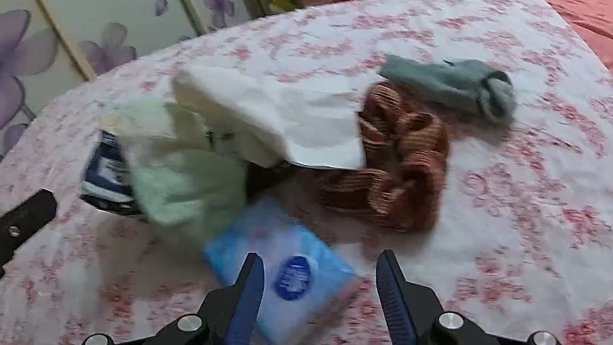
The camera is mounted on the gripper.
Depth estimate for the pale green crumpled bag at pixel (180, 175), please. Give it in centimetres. 16.2 cm
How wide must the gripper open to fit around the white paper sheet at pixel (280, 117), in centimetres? 4.5 cm
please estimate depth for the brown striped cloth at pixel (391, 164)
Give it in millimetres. 167 mm
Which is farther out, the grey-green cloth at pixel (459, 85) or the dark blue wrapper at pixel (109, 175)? the grey-green cloth
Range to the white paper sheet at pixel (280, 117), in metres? 0.152 m
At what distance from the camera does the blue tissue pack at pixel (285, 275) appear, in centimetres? 13.7 cm
